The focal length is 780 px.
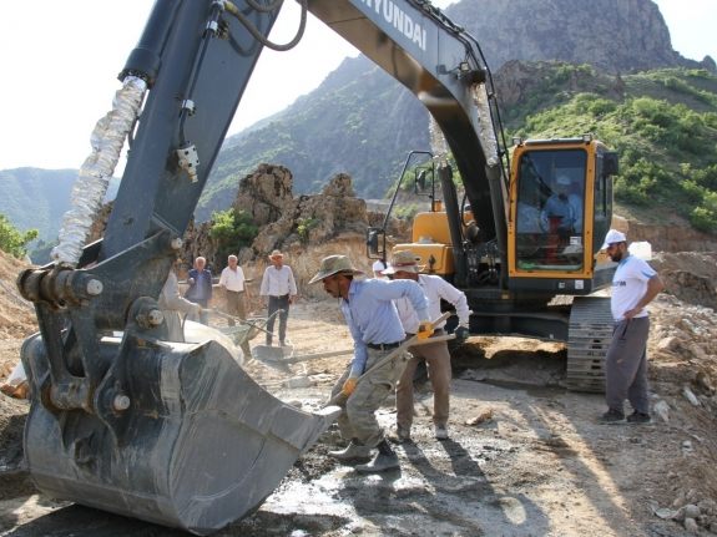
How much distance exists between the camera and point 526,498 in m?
5.10

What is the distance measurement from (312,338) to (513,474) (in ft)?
30.3

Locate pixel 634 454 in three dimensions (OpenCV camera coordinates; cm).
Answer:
(217, 146, 613)

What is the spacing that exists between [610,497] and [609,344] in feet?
10.2

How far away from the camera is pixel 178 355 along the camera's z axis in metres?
3.65

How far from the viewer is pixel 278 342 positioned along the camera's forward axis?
12.4m

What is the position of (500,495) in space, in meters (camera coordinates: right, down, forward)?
(0.94, 1.50, 5.16)

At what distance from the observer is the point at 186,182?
4.39 metres

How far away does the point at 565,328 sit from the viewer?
28.6 feet

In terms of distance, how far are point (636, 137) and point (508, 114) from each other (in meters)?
16.6

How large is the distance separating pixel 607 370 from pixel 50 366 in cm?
501

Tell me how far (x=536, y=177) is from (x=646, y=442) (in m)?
3.36

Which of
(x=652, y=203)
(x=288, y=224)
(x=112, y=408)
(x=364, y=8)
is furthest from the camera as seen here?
(x=652, y=203)

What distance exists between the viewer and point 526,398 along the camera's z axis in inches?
319

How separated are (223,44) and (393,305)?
2.23 meters

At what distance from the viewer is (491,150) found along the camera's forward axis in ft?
28.7

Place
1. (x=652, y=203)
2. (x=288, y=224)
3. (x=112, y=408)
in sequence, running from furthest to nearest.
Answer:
1. (x=652, y=203)
2. (x=288, y=224)
3. (x=112, y=408)

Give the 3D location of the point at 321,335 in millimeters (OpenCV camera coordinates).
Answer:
(-717, 1292, 14969)

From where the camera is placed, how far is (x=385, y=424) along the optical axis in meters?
6.84

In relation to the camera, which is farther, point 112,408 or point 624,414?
point 624,414

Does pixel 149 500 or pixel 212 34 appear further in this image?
pixel 212 34

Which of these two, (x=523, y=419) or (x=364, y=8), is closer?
(x=364, y=8)

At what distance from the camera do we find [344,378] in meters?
6.08
